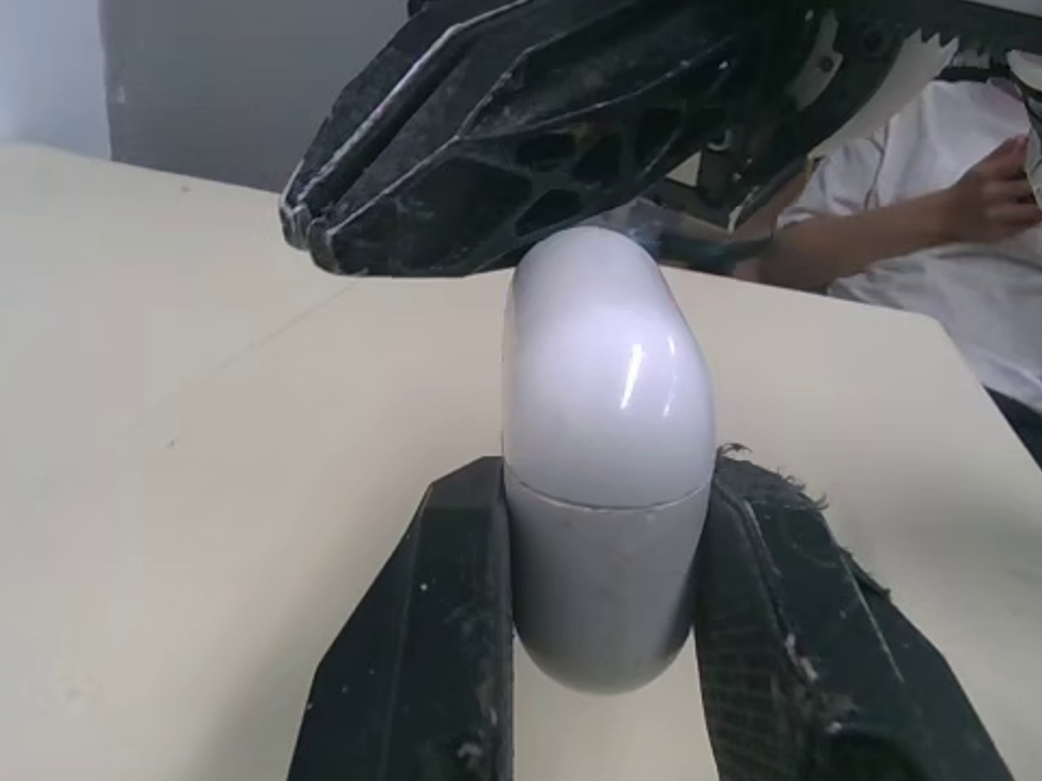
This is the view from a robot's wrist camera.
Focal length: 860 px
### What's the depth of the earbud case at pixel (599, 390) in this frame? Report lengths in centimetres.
About 8 cm

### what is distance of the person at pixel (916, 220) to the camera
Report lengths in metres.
About 0.94 m

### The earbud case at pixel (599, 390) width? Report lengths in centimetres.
About 2 cm

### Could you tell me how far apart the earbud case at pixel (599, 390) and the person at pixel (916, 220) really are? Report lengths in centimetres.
About 98 cm

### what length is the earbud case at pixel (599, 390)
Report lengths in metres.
About 0.05 m

